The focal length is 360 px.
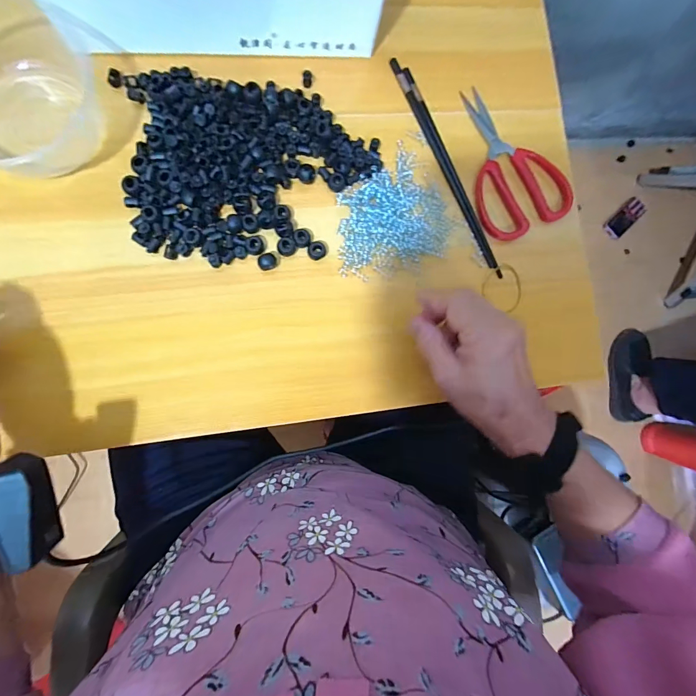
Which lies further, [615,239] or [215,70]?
[615,239]

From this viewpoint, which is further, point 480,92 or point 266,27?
point 480,92

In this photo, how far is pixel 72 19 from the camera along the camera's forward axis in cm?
30.0

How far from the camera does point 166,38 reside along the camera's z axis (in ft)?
1.08

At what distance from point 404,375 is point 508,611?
18.6 cm

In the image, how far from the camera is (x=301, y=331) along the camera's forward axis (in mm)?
338

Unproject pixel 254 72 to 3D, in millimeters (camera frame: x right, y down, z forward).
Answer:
(-91, -268, 349)

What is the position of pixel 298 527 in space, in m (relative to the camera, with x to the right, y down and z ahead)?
(-0.039, 0.143, 0.285)

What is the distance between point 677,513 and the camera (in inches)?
38.75

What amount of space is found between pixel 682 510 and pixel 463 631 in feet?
3.89

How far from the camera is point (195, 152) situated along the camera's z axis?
321 millimetres

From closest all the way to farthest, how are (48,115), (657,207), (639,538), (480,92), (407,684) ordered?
(407,684) < (639,538) < (48,115) < (480,92) < (657,207)

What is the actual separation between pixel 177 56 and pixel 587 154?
1099 mm

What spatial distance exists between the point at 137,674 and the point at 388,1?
598mm

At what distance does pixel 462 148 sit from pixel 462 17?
0.494ft

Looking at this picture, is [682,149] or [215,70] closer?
[215,70]

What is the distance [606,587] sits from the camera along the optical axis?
0.27 m

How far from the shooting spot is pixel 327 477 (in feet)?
1.16

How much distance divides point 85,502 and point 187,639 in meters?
0.74

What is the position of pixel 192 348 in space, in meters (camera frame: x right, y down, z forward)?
(-0.140, 0.001, 0.323)

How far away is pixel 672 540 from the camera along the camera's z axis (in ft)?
0.86

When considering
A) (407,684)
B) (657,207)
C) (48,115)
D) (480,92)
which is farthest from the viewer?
(657,207)

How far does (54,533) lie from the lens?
24.7cm
